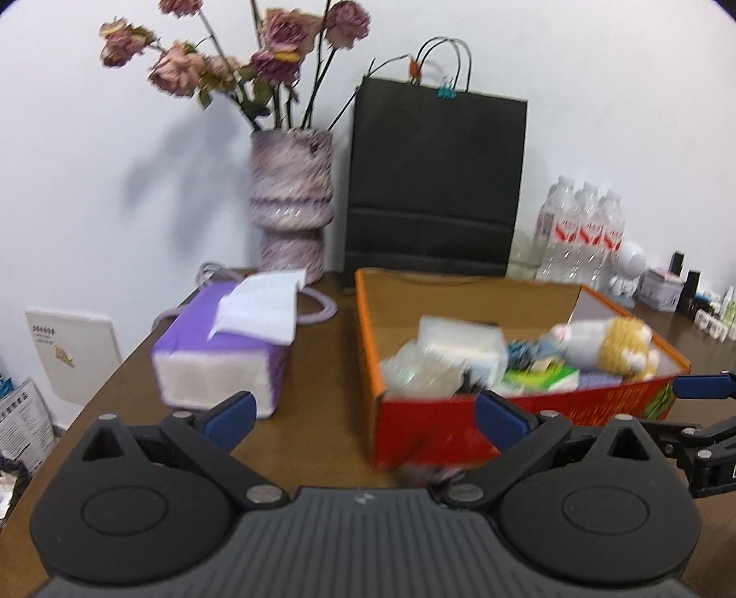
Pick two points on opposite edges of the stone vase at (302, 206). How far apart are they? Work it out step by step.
Real span ≈ 12.2 cm
Endpoints: (250, 206), (331, 206)
Span in pixels = 331 − 250 = 81 px
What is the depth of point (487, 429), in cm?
11.8
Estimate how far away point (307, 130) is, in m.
0.427
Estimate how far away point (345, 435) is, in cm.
25.9
